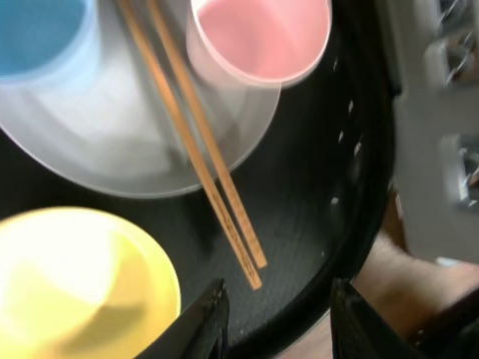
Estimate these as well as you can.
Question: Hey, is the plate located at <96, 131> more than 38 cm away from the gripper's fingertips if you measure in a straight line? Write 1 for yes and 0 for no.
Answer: 0

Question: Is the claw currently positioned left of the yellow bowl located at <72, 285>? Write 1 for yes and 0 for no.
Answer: 0

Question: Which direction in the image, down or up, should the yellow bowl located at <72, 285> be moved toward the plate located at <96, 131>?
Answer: up

